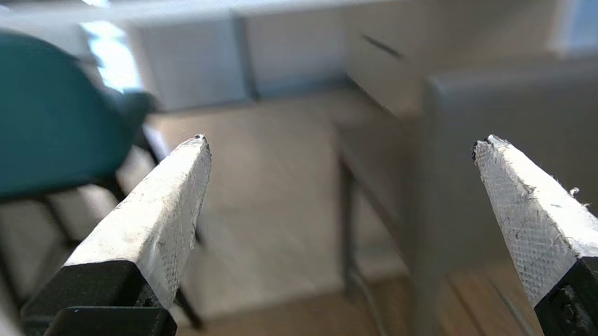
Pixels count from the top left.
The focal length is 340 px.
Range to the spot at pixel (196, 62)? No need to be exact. 7 ft
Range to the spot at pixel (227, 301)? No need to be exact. 3 ft
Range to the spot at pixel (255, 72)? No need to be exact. 8 ft
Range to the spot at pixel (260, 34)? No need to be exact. 8 ft
